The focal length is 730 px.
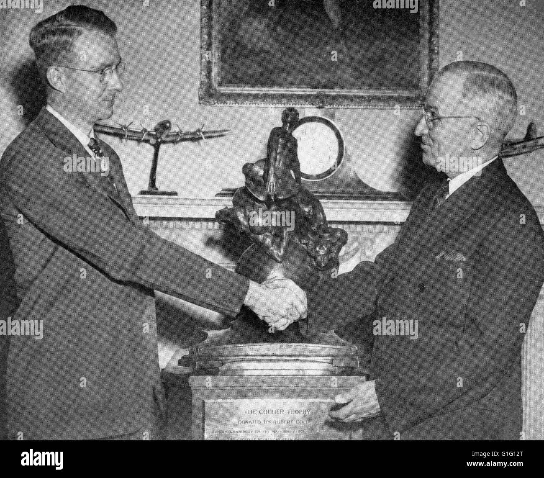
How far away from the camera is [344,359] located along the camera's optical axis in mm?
2469

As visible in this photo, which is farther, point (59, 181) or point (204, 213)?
point (204, 213)

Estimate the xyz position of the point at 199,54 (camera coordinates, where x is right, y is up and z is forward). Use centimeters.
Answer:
(-38, 97, 383)

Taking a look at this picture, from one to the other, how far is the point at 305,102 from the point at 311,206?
1191 mm

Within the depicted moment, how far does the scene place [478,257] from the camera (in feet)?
6.81

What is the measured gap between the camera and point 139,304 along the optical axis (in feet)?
7.70

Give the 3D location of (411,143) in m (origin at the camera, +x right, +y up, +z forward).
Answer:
(0.75, 0.52, 3.92)

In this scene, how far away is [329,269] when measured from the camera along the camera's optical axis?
2.80 meters

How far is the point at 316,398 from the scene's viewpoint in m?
2.38

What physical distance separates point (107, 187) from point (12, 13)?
77.6 inches

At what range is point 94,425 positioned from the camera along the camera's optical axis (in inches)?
86.7

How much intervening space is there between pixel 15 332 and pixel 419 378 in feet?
3.93

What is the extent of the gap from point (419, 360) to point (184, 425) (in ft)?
3.11

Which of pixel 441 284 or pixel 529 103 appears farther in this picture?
pixel 529 103

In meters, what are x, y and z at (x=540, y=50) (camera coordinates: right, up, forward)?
(1.45, 1.02, 3.93)

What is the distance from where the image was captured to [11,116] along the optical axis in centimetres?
376

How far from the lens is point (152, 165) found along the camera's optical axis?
373 centimetres

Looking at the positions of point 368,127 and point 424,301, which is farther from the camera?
point 368,127

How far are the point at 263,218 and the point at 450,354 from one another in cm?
88

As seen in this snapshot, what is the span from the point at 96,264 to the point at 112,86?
1.96ft

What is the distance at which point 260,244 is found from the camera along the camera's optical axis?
2.63 metres
